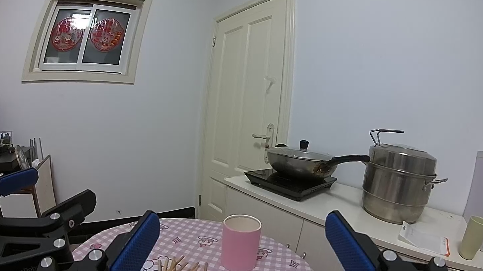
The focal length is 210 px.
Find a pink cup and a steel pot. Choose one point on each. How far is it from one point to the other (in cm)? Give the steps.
Pink cup: pixel (239, 262), depth ≈ 38.9 cm
Steel pot: pixel (300, 163), depth ≈ 73.4 cm
Gap in the image plane ≈ 29.2 cm
Depth gap = 73.4 - 38.9 = 34.5 cm
Distance = sqrt(gap in the image plane^2 + depth gap^2) = sqrt(29.2^2 + 34.5^2) = 45.2 cm
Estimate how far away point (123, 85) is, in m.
1.380
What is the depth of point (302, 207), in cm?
61.6
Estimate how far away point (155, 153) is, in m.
1.663
